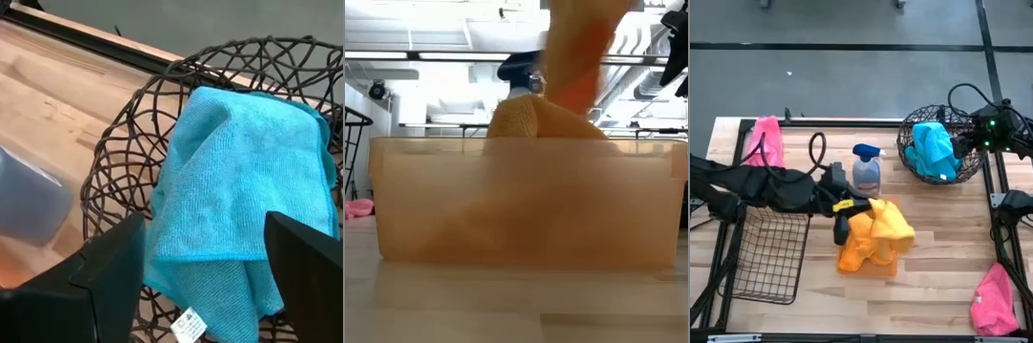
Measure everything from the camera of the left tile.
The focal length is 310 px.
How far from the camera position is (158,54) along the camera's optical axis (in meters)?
0.454

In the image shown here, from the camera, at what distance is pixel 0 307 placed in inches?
1.40

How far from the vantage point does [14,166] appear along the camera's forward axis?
31.9 cm

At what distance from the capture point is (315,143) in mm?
273

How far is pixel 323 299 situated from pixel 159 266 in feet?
0.636

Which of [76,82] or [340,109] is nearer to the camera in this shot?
[340,109]

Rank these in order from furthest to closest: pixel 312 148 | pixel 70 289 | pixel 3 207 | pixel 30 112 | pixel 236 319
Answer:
1. pixel 30 112
2. pixel 3 207
3. pixel 312 148
4. pixel 236 319
5. pixel 70 289

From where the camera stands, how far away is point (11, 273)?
387mm

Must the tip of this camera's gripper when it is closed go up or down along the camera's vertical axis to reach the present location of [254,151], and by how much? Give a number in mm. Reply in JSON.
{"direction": "up", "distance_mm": 35}

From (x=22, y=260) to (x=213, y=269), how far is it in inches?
10.63

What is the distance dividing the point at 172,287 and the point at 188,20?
68.08 inches

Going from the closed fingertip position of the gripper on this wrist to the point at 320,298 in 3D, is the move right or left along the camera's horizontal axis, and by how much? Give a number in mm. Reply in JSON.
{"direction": "right", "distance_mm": 21}

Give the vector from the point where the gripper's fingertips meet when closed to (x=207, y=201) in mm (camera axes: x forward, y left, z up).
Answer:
(128, -14, -4)

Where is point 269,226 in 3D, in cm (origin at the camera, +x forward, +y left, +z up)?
(10.1, -3.3, -1.8)

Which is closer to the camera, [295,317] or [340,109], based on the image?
[295,317]

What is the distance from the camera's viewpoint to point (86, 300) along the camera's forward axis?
2.21 inches

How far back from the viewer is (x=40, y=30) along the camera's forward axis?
21.90 inches

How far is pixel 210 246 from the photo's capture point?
0.230 metres

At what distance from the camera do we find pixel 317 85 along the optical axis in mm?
315

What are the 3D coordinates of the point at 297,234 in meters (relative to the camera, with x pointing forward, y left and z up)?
(0.083, -0.034, -0.017)

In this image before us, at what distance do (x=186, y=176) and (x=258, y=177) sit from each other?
2.30 inches

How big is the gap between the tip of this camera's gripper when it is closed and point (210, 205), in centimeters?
12.9

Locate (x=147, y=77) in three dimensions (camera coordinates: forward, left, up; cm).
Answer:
(45.4, 3.5, 13.7)

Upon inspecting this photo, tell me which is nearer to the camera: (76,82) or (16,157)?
(16,157)

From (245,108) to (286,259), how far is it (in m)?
0.179

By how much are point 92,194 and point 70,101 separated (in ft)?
0.778

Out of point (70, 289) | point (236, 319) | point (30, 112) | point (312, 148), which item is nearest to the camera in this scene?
point (70, 289)
